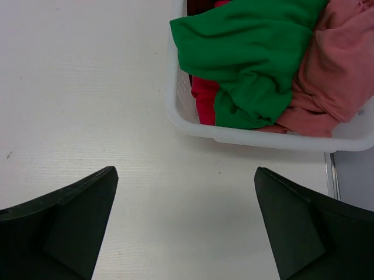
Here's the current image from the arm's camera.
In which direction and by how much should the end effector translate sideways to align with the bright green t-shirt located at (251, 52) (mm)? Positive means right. +67
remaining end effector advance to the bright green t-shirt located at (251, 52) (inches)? 5.5
